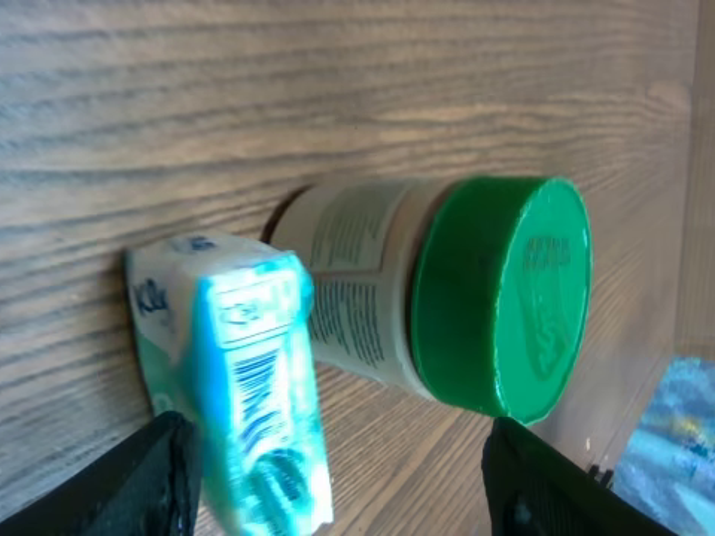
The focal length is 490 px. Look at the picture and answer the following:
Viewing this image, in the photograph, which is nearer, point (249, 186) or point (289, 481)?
point (289, 481)

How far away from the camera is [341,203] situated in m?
0.15

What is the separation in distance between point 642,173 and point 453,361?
0.52 meters

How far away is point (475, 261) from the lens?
0.363ft

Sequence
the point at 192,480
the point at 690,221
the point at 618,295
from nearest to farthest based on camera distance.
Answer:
the point at 192,480 < the point at 618,295 < the point at 690,221

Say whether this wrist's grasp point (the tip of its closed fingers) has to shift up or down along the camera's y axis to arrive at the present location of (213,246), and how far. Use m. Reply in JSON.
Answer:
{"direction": "up", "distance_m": 0.039}

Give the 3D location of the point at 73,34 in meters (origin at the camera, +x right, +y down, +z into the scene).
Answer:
(-0.069, -0.056, 0.113)

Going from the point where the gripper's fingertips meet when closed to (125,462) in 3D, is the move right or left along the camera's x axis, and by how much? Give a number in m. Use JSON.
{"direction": "left", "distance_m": 0.029}

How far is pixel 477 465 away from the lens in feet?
0.99

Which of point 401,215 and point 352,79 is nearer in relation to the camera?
point 401,215

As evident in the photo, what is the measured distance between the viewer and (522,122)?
11.75 inches

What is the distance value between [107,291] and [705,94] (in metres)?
0.83

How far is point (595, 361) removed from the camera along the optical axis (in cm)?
47.0

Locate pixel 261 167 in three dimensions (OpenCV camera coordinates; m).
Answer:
(-0.032, -0.033, 0.158)

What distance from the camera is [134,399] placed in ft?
0.44

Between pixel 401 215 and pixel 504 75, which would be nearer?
pixel 401 215

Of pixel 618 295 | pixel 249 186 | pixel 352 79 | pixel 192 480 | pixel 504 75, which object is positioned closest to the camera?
pixel 192 480

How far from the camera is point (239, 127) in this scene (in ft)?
0.49

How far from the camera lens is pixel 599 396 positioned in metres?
0.50

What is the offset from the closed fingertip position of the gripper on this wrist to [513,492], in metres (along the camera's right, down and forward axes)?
(0.032, 0.004, -0.012)

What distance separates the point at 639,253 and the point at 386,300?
534 millimetres

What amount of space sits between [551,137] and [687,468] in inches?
31.04

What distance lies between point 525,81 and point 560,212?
19.9 centimetres

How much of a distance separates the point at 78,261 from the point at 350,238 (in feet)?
0.23

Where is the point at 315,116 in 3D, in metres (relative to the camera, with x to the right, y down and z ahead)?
(-0.015, -0.054, 0.173)

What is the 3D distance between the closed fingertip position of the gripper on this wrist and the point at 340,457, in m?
0.12

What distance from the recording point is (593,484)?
0.223 ft
